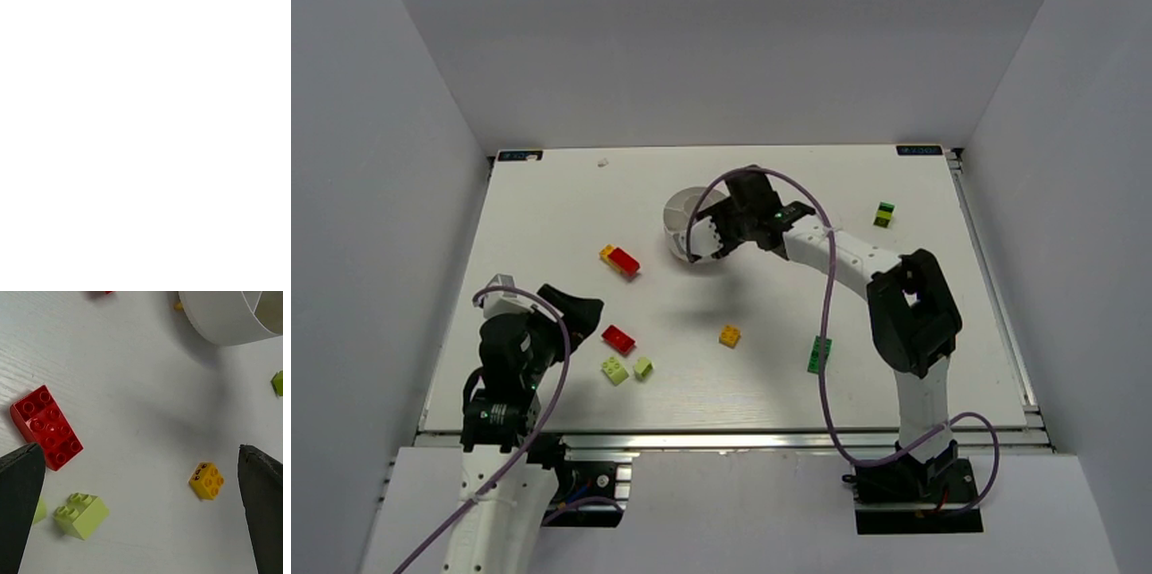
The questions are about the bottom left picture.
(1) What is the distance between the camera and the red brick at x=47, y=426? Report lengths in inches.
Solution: From where the picture was taken, the red brick at x=47, y=426 is about 10.9 inches away.
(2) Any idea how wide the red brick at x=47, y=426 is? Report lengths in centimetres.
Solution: A grasp on the red brick at x=47, y=426 requires a jaw opening of about 3.5 centimetres.
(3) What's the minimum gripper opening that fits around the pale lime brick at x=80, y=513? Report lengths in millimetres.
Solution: Edge to edge, the pale lime brick at x=80, y=513 spans 42 millimetres.
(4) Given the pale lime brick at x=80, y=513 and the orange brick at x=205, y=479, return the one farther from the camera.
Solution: Between the orange brick at x=205, y=479 and the pale lime brick at x=80, y=513, the one that lies farther from the camera is the orange brick.
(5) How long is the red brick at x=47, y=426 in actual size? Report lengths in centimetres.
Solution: In the real world, the longest dimension of the red brick at x=47, y=426 is about 6.1 centimetres.
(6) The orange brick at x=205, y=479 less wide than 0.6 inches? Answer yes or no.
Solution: no
